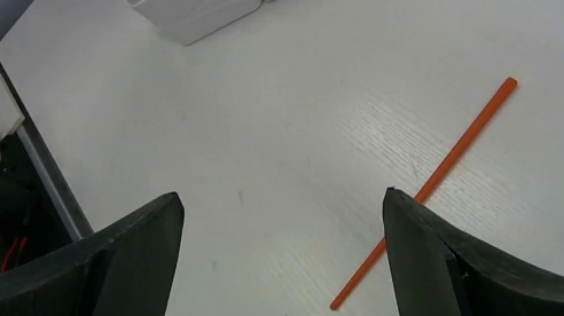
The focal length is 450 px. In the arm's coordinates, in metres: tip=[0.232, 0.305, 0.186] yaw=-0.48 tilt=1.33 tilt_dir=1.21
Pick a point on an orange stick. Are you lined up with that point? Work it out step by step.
Orange stick: at (500, 96)
Where the gripper would land if it went straight down: (400, 269)
Offset right in the picture ≈ 0.076 m
Offset up in the picture ≈ 0.101 m
Picture right, in the arm's axes = (cos(yaw), sin(yaw)) = (cos(-0.48), sin(-0.48)) = (0.887, -0.462)
Picture up, in the arm's axes = (-sin(yaw), cos(yaw)) = (0.462, 0.887)
Move = offset right × picture right + offset up × picture up = 0.076 × (0.887, -0.462) + 0.101 × (0.462, 0.887) = (0.114, 0.054) m
Goal = tip + move = (0.232, 0.305) + (0.114, 0.054) = (0.346, 0.359) m
Distance to move = √(0.114² + 0.054²) = 0.126 m
Lined up (within 0.02 m)? 0.126 ≥ 0.02, so no
